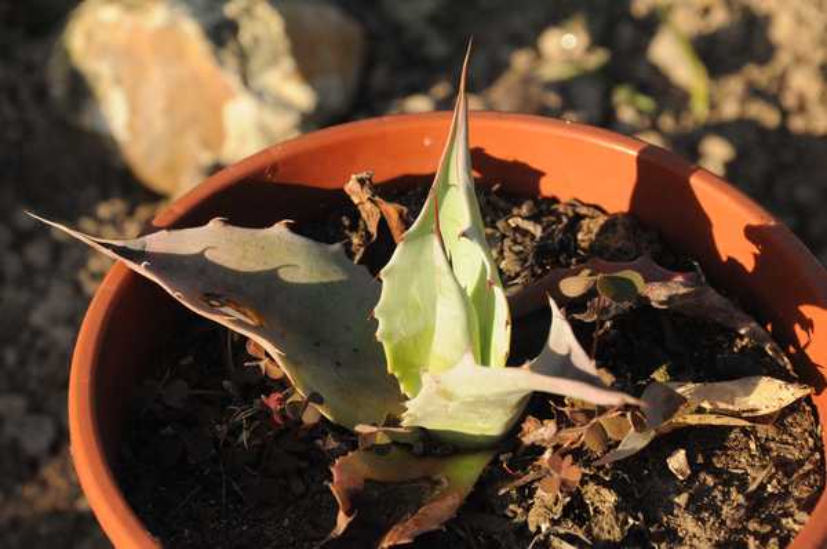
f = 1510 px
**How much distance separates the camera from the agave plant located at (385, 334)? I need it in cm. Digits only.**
37.0

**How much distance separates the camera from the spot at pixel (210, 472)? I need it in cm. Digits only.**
39.5

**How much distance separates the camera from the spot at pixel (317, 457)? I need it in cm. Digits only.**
39.7

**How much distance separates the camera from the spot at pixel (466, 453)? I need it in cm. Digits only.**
38.7

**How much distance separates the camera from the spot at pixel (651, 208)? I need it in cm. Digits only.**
43.4

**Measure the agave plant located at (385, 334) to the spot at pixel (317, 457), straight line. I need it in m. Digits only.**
0.047

